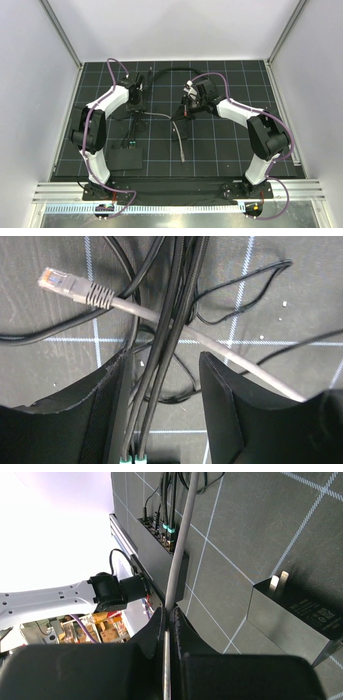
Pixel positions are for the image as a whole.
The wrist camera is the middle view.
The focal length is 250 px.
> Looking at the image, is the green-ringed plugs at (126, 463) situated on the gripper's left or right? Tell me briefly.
Compared with the jaws, the green-ringed plugs at (126, 463) is off to the left.
